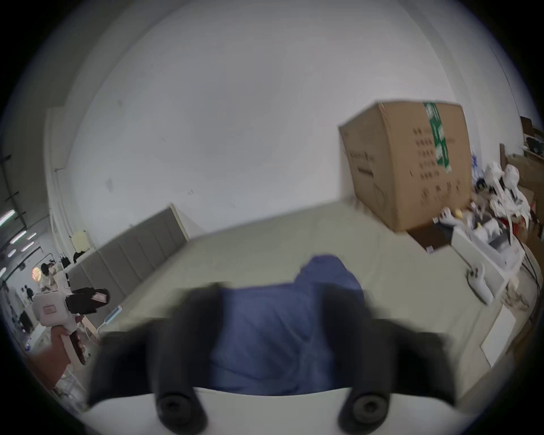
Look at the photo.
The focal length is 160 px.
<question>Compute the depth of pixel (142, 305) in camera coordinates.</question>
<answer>That's 22.2 in.</answer>
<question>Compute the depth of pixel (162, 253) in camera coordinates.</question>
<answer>That's 41.9 in.</answer>
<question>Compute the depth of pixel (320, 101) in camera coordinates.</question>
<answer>That's 34.1 in.</answer>
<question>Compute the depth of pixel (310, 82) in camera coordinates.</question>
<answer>That's 32.2 in.</answer>
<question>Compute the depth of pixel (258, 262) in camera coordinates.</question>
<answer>That's 26.6 in.</answer>
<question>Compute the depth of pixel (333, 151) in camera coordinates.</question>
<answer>That's 38.8 in.</answer>
